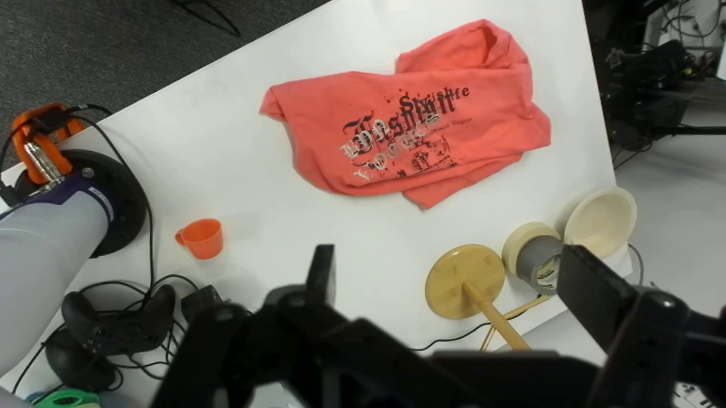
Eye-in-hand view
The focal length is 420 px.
If I'm looking through this camera, how far away is the cup @ (205, 241)? Don't guess: give "skip" if it isn't shown.

60.3 cm or so.

Point to the cloth, then give the depth in cm. Don't guess: give "skip" if it isn't shown.

(408, 133), 65.6 cm

Where in the image can you see a controller? Don't guess: give "skip" if it isn't shown.

(122, 328)

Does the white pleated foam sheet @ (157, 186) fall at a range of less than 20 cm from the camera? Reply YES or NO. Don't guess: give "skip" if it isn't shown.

skip

Depth-wise, the spot at pixel (336, 294) or the spot at pixel (675, 67): which comes first?

The nearer one is the spot at pixel (336, 294).

how far is the spot at pixel (399, 72) from the spot at pixel (405, 212) in real life

About 23.7 cm, straight-line.

